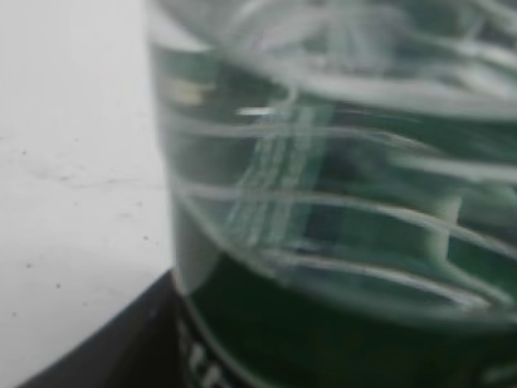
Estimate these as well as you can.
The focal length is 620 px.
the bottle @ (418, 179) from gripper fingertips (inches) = 3
